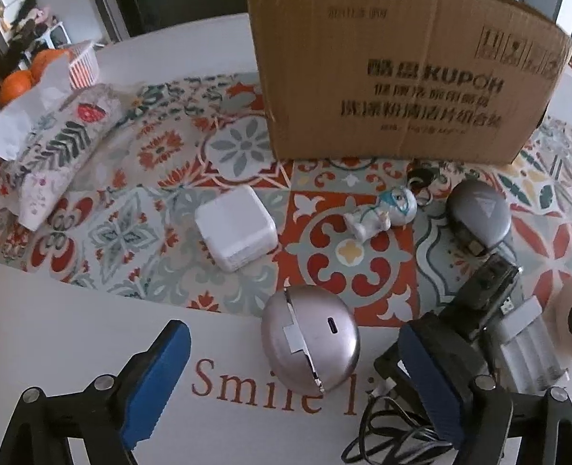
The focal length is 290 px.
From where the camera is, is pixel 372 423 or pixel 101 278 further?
pixel 101 278

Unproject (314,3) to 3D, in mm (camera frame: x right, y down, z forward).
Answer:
(14, -122, 119)

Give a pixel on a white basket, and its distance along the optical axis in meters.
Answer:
[83, 66], 0.355 meters

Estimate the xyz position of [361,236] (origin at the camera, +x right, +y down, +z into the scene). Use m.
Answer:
(0.049, 0.002, 0.183)

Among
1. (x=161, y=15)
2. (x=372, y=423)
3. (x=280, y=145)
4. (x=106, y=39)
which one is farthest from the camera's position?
(x=106, y=39)

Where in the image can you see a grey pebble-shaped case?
[478,217]

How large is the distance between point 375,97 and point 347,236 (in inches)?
3.91

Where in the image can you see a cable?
(387,454)

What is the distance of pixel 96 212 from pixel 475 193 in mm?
323

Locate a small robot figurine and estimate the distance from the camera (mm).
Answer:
(385, 214), 181 mm

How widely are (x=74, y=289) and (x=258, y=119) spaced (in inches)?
9.23

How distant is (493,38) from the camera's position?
120 mm

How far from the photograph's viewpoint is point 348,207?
21.3cm

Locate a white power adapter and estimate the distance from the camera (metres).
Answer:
(235, 228), 0.178 metres

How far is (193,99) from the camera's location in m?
0.312

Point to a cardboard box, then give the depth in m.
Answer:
[397, 64], 0.152 m

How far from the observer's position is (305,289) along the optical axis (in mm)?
159

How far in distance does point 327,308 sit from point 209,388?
89mm

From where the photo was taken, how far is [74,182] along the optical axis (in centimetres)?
26.7

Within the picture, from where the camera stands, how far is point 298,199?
0.722 feet

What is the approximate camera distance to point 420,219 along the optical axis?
202 millimetres

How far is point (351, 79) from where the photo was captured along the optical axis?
0.539 ft

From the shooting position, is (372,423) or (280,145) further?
(280,145)
